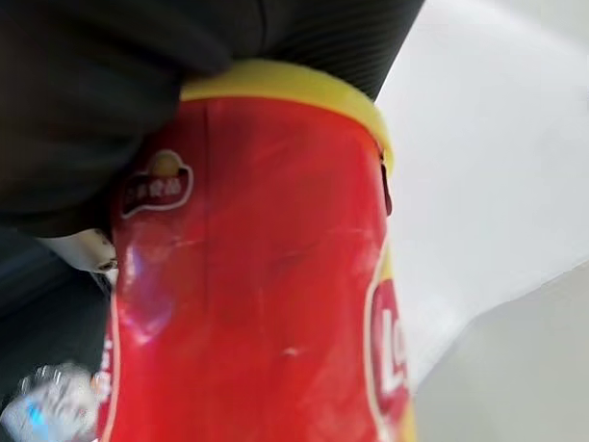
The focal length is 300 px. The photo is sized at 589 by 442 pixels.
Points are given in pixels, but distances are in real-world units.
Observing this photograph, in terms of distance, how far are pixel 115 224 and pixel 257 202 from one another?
36 millimetres

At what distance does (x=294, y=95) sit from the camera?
0.064m

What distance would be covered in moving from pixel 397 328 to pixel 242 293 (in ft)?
0.131

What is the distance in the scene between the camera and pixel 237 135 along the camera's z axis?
0.205 feet

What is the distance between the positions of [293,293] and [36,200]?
5.8cm

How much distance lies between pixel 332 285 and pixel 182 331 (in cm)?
3.2

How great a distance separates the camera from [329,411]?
0.193 feet

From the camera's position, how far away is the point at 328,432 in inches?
2.29

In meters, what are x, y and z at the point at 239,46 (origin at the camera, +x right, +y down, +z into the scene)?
(-0.011, -0.033, 0.059)

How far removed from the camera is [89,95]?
0.164 feet

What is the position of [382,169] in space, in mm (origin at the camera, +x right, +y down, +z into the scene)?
(22, -13, 80)

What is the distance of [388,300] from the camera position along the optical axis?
0.235 feet

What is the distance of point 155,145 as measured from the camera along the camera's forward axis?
6.5 centimetres

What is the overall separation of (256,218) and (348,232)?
0.020 meters

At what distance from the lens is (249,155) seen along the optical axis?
0.063 m

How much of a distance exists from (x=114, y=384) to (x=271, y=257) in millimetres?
43

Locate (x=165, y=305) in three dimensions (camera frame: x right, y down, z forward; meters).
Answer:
(-0.026, 0.017, 0.059)

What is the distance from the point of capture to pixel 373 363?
0.213 ft
